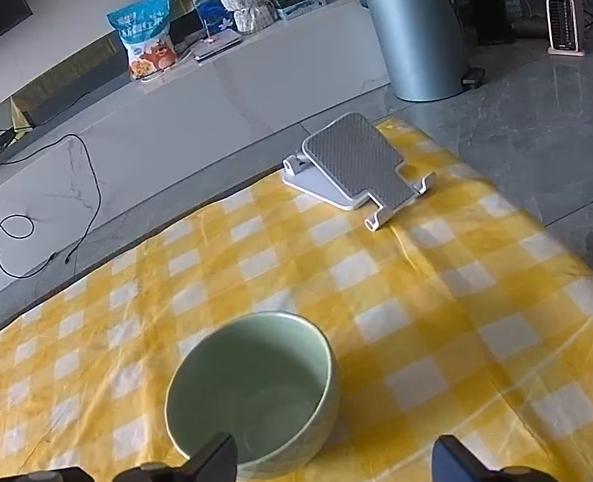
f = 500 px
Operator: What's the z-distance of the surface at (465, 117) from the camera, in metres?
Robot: 1.243 metres.
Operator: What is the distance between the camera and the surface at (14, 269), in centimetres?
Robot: 144.2 centimetres.
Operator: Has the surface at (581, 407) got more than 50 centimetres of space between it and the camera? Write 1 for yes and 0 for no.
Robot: 0
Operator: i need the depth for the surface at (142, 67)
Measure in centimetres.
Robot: 147.0 centimetres.
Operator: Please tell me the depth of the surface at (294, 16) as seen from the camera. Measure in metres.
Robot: 1.406 metres.
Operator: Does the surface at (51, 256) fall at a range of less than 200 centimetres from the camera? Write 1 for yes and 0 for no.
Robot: 1
